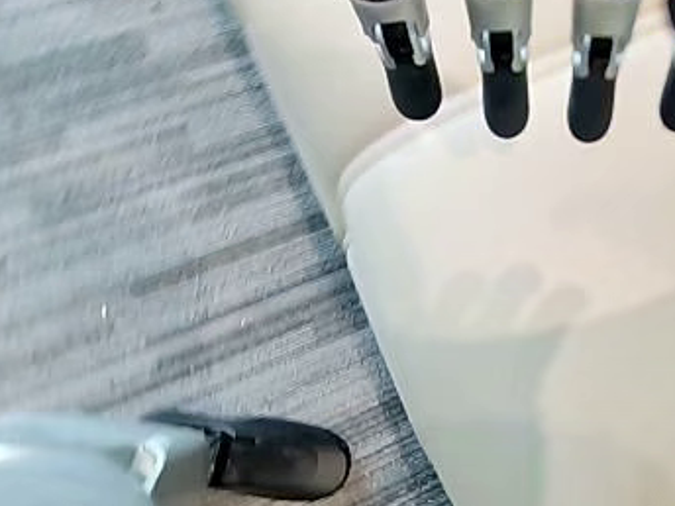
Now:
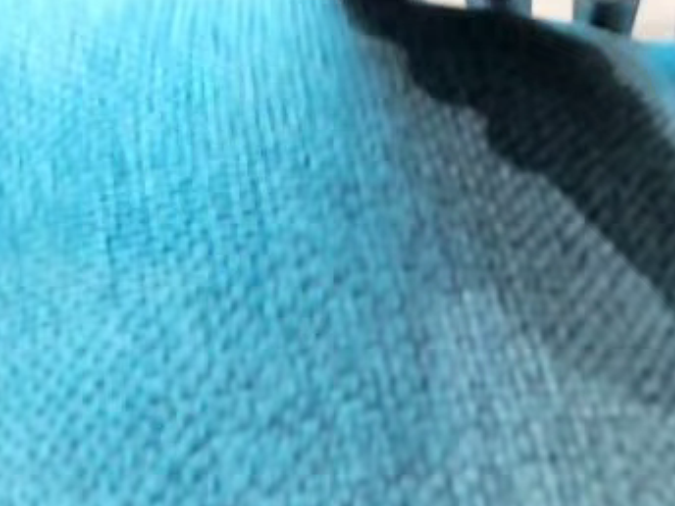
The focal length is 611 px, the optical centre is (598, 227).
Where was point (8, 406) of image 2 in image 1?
out of view
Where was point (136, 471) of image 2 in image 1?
out of view
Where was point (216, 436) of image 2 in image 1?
out of view
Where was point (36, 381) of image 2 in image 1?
out of view
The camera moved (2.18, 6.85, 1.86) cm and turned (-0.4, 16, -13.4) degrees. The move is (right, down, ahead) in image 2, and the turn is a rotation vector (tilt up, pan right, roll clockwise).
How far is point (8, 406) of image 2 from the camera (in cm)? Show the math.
Match in image 1: out of view, so can't triangulate
Estimated depth ≈ 8.4 cm
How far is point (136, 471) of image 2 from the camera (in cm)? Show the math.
Match in image 1: out of view, so can't triangulate
Estimated depth ≈ 8.1 cm
